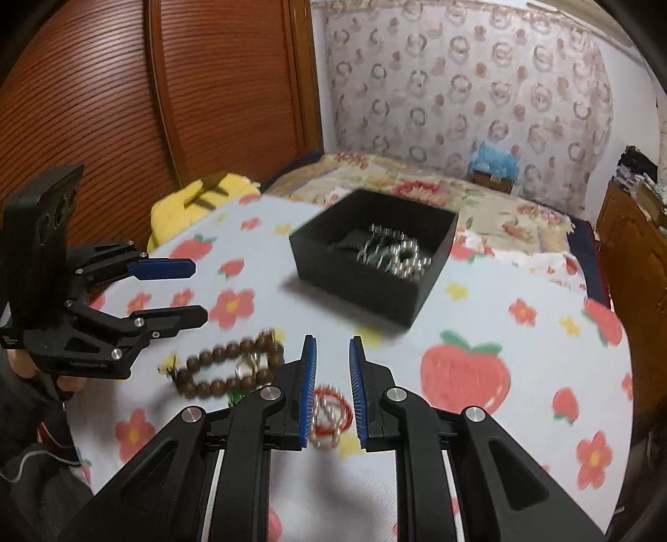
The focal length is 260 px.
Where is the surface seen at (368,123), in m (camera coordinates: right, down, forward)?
(0.305, -1.340, 1.878)

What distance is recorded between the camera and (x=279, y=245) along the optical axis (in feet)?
1.069

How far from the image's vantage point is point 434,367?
0.185 meters

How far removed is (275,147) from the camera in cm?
111.7

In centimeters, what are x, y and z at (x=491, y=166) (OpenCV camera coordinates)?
(114.6, -82.7, 146.1)

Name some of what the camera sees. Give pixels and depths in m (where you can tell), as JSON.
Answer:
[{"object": "black open box", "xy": [371, 261]}, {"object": "brown slatted wardrobe", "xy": [146, 92]}, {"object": "brown wooden bead bracelet", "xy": [224, 367]}, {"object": "yellow plush toy", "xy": [200, 198], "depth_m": 0.659}]

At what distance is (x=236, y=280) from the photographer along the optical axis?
0.284m

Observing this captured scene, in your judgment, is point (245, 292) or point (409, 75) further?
point (409, 75)

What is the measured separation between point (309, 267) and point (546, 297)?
26.7cm

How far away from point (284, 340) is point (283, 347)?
14 millimetres

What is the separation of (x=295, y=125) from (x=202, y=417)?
1410 mm

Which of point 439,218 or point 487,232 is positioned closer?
point 439,218

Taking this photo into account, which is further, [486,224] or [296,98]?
[296,98]

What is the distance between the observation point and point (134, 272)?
16.7 centimetres

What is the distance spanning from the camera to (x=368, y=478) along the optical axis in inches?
5.07

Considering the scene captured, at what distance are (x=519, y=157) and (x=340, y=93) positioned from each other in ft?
5.105

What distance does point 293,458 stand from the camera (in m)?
0.143

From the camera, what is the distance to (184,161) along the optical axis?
0.753 m
